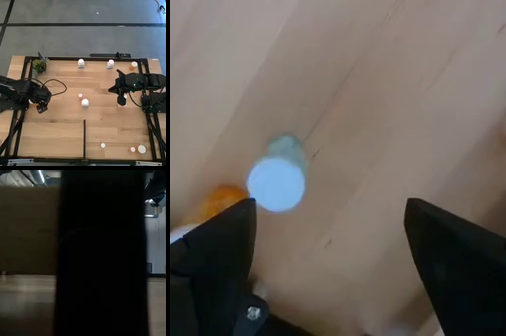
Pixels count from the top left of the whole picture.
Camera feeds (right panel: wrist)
The forward distance from the fingertips along the tool axis to the pale green bottle at (277,178) is 42 mm.
Centering the tool tip on the orange bottle at (218,200) calls for a sideways translation of 62 mm to the left.
The left/right displacement of the pale green bottle at (277,178) relative to the tool tip is 21 mm to the left.
The orange bottle at (218,200) lies at roughly 202 mm from the camera.
